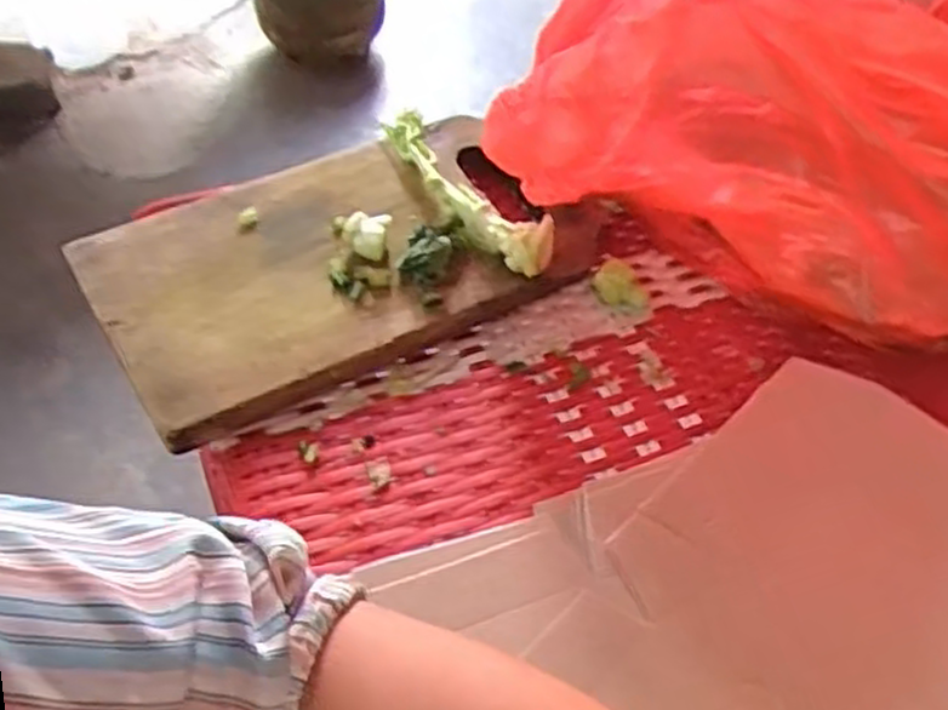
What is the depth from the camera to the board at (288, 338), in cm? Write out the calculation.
Edge pixels: (140, 404), (590, 205)
Actual size across the view: about 27.5 cm
Apparent size = sqrt((590 - 140)^2 + (404 - 205)^2) = 492 px
Focal length: about 970 px
Distance = focal length * actual size / apparent size = 970 * 27.5 / 492 = 54.2 cm
